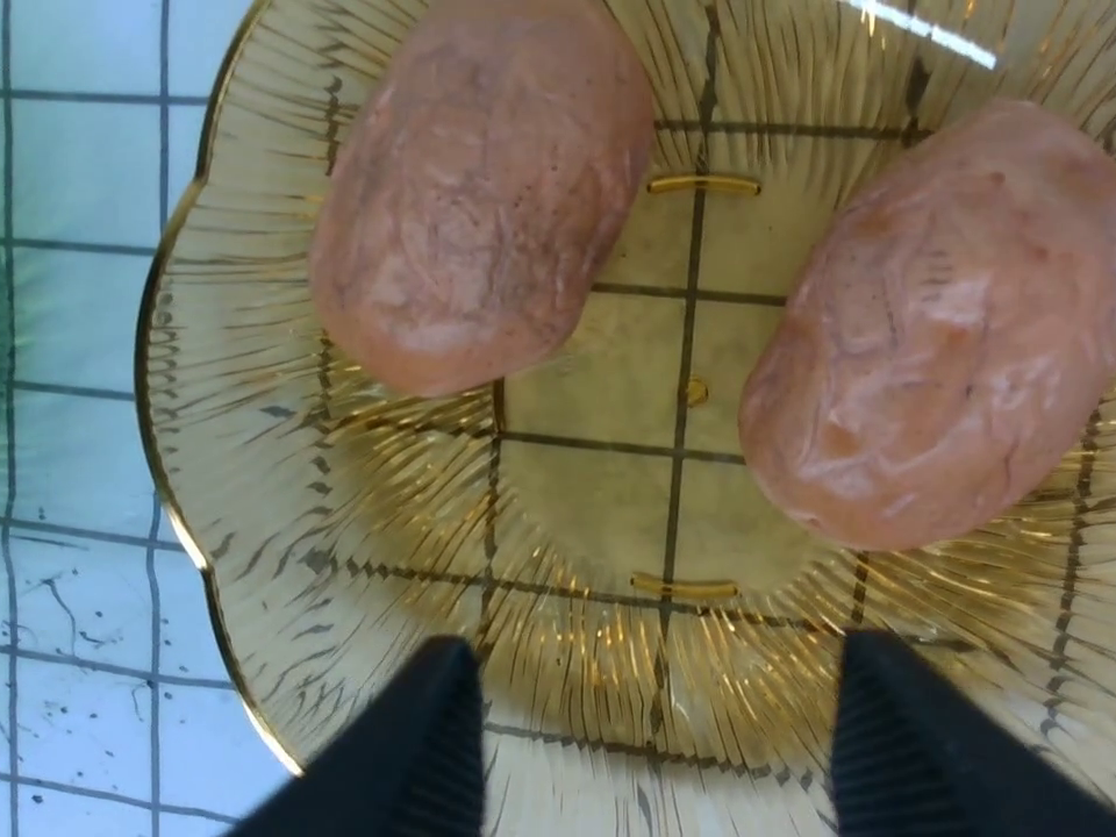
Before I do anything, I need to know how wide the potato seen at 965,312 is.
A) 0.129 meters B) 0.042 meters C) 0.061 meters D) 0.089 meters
C) 0.061 meters

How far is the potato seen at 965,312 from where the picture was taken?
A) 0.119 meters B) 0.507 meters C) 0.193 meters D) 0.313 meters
C) 0.193 meters

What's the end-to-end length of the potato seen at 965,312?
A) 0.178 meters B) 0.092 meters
B) 0.092 meters

